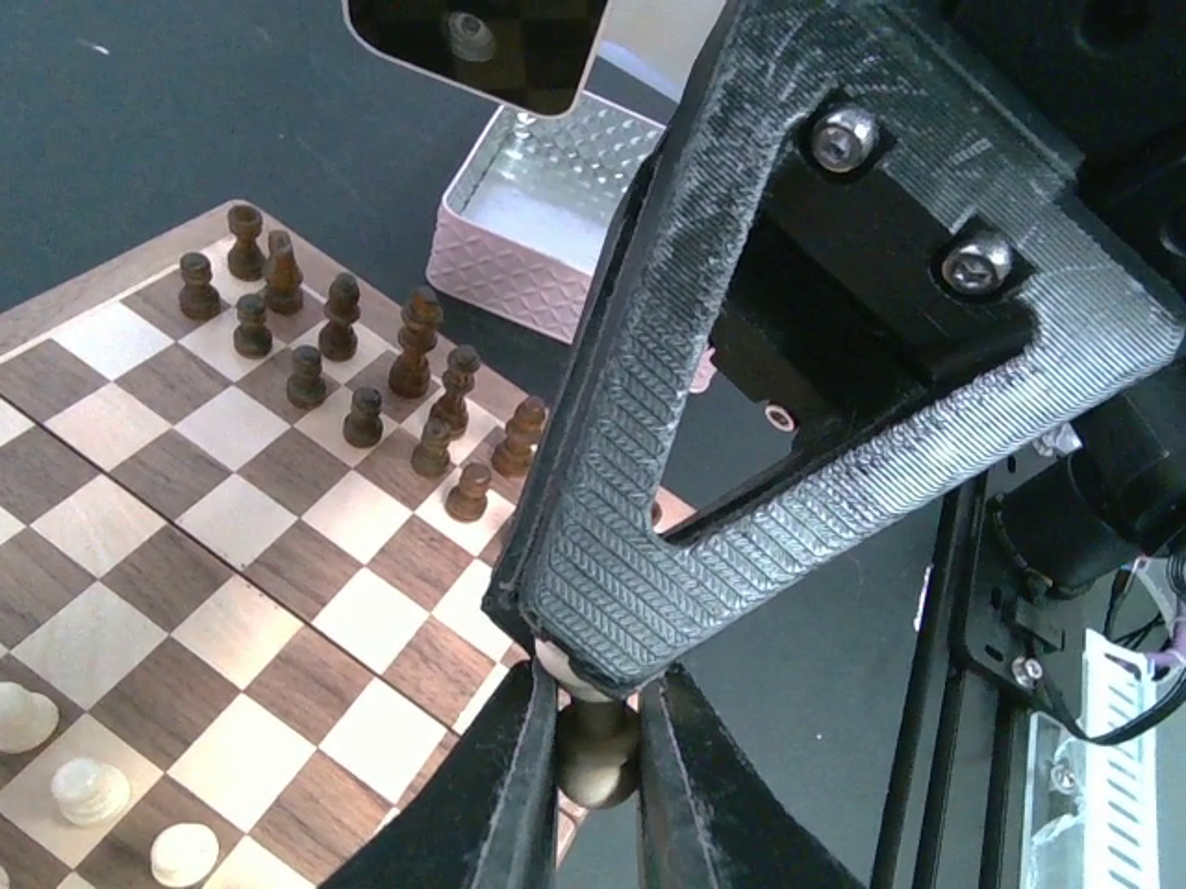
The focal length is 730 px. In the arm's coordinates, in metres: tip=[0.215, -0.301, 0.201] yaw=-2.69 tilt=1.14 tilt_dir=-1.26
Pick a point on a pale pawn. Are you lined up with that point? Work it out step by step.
Pale pawn: at (26, 712)
Spot straight below the gripper: (600, 700)
Gap right in the image ≈ -0.118 m
Gap up in the image ≈ 0.031 m
Image right, in the arm's axes = (cos(yaw), sin(yaw)) = (cos(-2.69), sin(-2.69)) = (-0.900, -0.436)
Image up, in the arm's axes = (-sin(yaw), cos(yaw)) = (0.436, -0.900)
Move = gap right × image right + gap up × image up = -0.118 × (-0.900, -0.436) + 0.031 × (0.436, -0.900) = (0.120, 0.024) m
New position = tip + move = (0.215, -0.301) + (0.120, 0.024) = (0.335, -0.277) m
Length of the move = √(0.120² + 0.024²) = 0.122 m
Lined up (within 0.02 m)? 0.122 ≥ 0.02, so no
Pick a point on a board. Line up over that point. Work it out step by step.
Board: at (241, 593)
Spot straight below the gripper: (600, 700)
Gap right in the image ≈ -0.078 m
Gap up in the image ≈ 0.081 m
Image right, in the arm's axes = (cos(yaw), sin(yaw)) = (cos(-2.69), sin(-2.69)) = (-0.900, -0.436)
Image up, in the arm's axes = (-sin(yaw), cos(yaw)) = (0.436, -0.900)
Move = gap right × image right + gap up × image up = -0.078 × (-0.900, -0.436) + 0.081 × (0.436, -0.900) = (0.106, -0.039) m
New position = tip + move = (0.215, -0.301) + (0.106, -0.039) = (0.321, -0.340) m
Length of the move = √(0.106² + (-0.039)²) = 0.113 m
Lined up before moving (within 0.02 m)? 0.113 ≥ 0.02, so no
